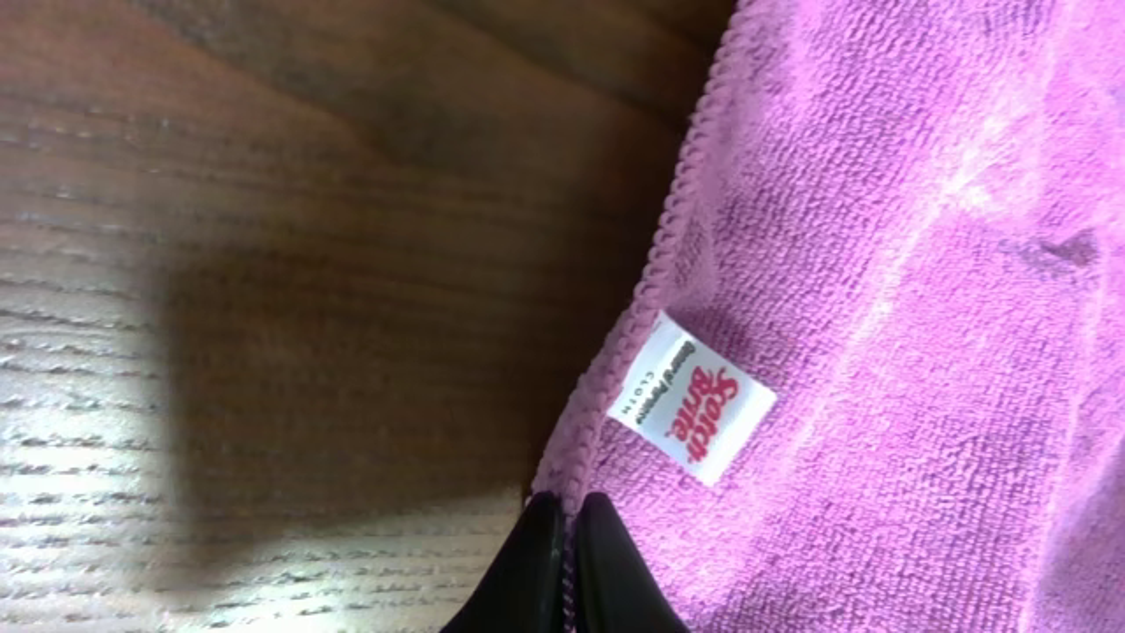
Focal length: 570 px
Prompt: How wide do my fingers need to spread to hold the tag at <689, 403>, in inches?
Response: About 0.8 inches

Prompt: What's the camera depth reading for the tag at <689, 403>, in inches?
Response: About 4.1 inches

